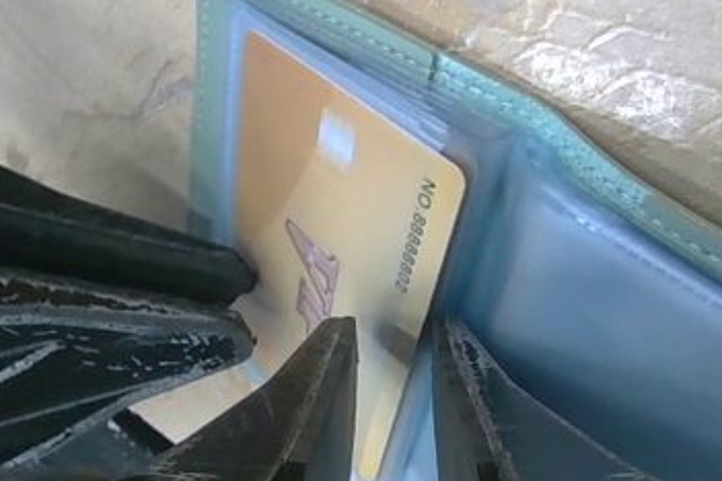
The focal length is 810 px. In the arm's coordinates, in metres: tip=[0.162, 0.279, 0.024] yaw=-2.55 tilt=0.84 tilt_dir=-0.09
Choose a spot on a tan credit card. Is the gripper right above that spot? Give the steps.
Tan credit card: pixel (346, 206)
Spot straight below the gripper: (410, 326)
Offset right in the picture: about -0.016 m
Offset up in the picture: about 0.021 m
Picture right, in the arm's axes = (cos(yaw), sin(yaw)) = (cos(-2.55), sin(-2.55)) = (-0.830, -0.558)
Picture up, in the arm's axes = (-sin(yaw), cos(yaw)) = (0.558, -0.830)
Move = offset right * picture right + offset up * picture up = -0.016 * (-0.830, -0.558) + 0.021 * (0.558, -0.830) = (0.025, -0.009) m
Goal = tip + move = (0.162, 0.279) + (0.025, -0.009) = (0.187, 0.270) m
Length of the move = sqrt(0.025^2 + (-0.009)^2) = 0.027 m
Lined up (within 0.02 m)? 0.027 >= 0.02, so no
